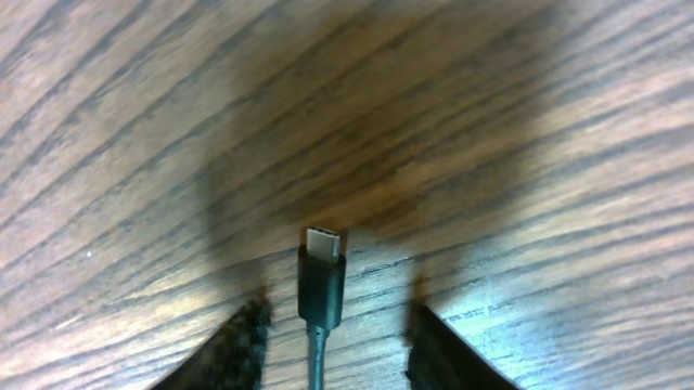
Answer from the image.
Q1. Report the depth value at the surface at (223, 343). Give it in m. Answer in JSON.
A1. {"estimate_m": 0.068}

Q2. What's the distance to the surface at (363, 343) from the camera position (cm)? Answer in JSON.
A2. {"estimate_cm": 10.2}

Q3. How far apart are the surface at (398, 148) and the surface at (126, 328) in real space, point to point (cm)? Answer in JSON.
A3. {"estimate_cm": 10.0}

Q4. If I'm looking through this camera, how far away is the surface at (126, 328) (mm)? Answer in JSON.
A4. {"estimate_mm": 108}

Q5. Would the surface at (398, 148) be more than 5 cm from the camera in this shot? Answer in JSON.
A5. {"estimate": true}

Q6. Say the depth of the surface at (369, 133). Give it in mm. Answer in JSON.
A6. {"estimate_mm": 77}

